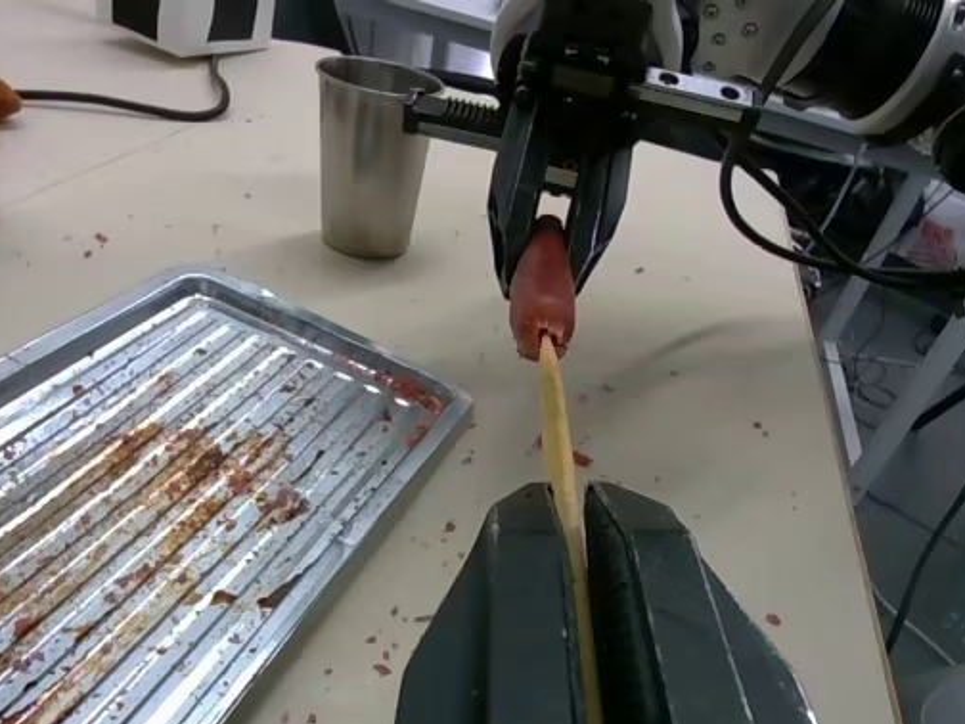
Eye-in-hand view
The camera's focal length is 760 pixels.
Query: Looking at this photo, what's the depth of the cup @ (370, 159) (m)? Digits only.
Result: 0.362
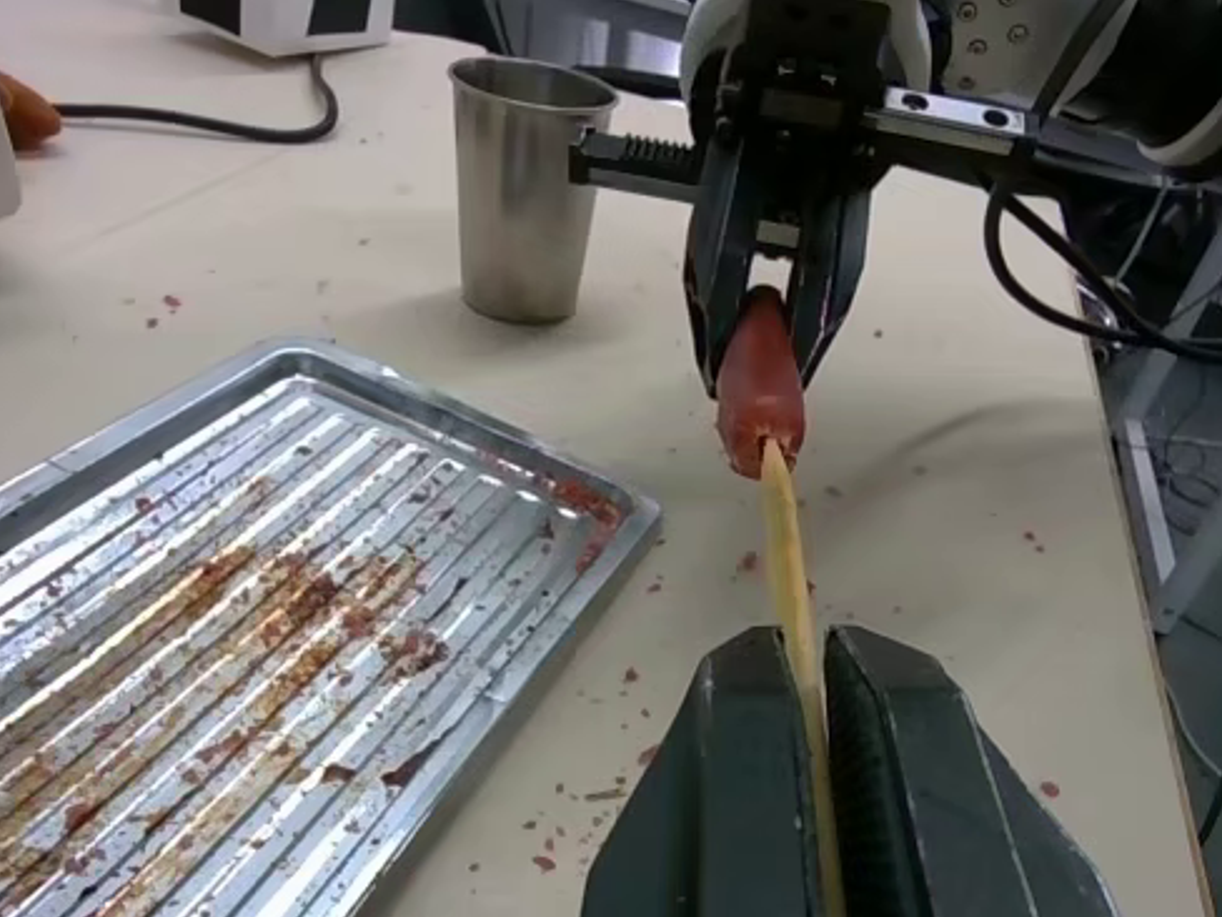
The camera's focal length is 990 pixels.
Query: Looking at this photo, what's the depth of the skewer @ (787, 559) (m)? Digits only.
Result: 0.139
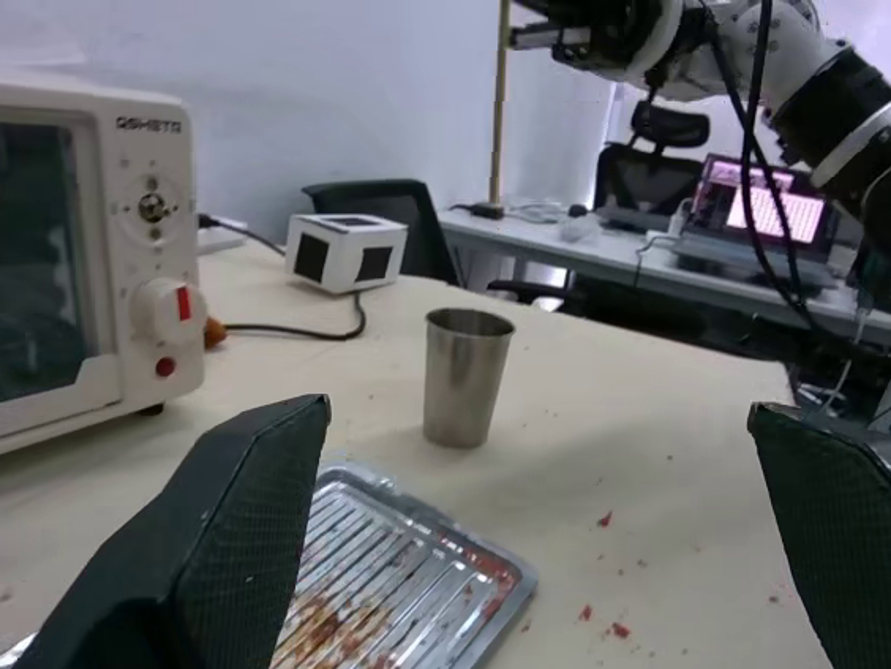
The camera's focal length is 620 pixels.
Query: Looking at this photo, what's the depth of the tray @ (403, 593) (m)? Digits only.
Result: 0.288
